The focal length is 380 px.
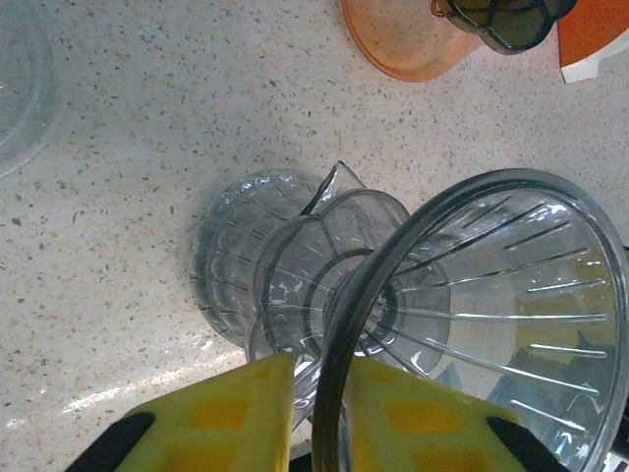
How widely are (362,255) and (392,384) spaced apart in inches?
3.19

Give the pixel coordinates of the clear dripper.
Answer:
(491, 324)

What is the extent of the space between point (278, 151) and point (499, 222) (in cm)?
16.1

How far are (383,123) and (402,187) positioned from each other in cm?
4.8

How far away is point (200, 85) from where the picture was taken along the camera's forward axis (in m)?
0.215

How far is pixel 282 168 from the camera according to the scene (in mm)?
241

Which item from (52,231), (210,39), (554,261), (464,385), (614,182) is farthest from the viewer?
(614,182)

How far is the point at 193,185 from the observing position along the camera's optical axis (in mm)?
220

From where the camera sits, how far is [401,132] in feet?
0.904

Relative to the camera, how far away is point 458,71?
0.291m

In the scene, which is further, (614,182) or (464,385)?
(614,182)

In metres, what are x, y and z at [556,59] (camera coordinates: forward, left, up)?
(0.335, -0.215, 0.156)

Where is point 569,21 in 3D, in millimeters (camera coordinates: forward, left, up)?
(318, -214, 180)

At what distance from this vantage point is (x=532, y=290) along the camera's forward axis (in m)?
0.124

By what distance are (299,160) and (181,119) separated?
74 millimetres

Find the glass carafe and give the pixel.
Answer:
(231,246)

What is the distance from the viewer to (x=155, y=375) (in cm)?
22.4

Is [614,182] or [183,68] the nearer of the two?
[183,68]

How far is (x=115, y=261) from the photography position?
20.8cm
